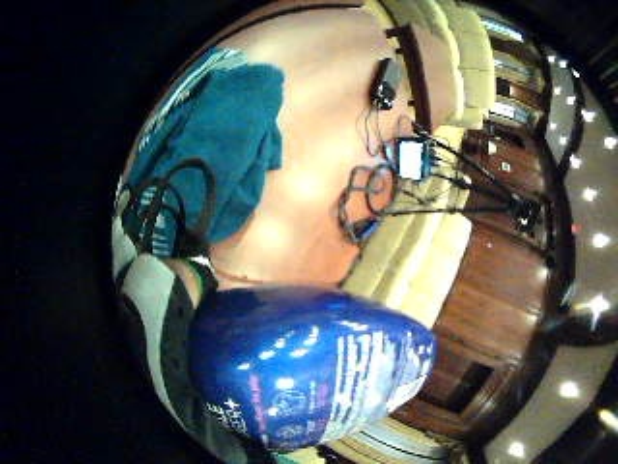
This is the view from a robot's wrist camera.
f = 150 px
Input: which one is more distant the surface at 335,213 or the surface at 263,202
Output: The surface at 335,213
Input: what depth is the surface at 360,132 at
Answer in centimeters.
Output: 26.5 cm
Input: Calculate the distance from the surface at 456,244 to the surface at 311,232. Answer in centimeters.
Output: 92.8 cm
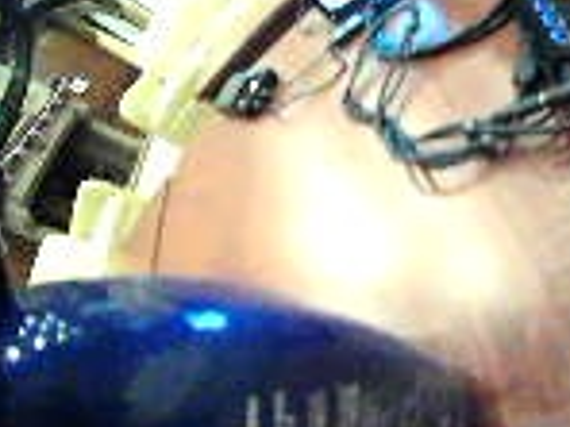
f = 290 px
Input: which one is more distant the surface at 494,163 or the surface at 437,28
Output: The surface at 437,28
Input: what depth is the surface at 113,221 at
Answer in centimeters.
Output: 136.8 cm
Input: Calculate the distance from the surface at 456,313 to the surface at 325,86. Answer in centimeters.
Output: 25.1 cm
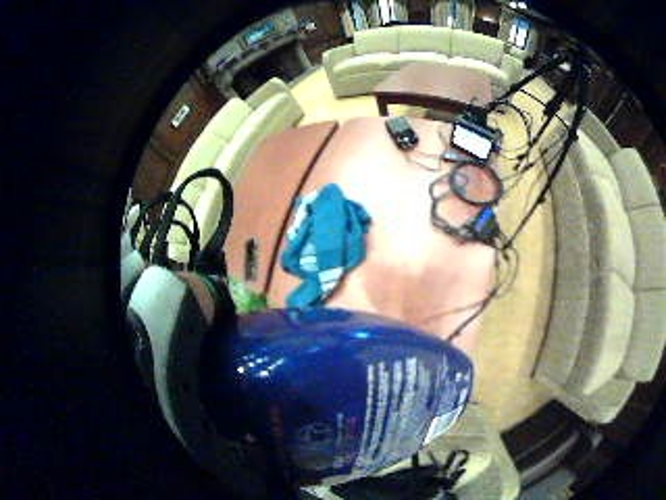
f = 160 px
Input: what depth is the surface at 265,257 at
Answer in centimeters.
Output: 48.3 cm
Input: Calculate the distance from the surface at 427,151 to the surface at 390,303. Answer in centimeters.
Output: 46.3 cm
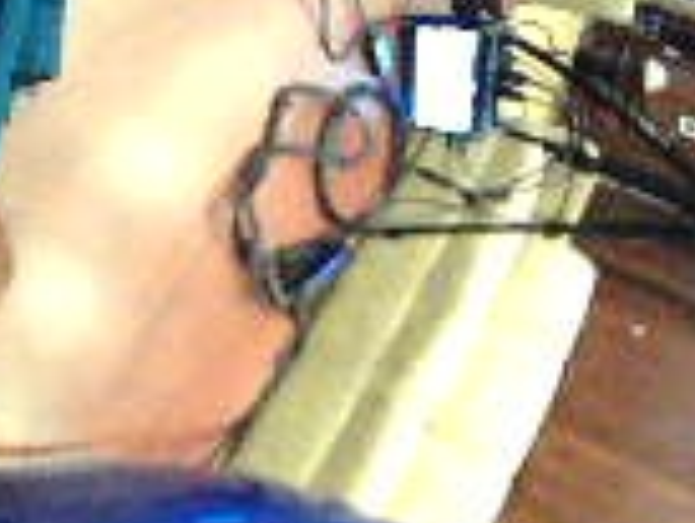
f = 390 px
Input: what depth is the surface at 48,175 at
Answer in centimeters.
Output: 16.0 cm
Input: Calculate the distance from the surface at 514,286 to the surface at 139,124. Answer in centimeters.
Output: 87.9 cm
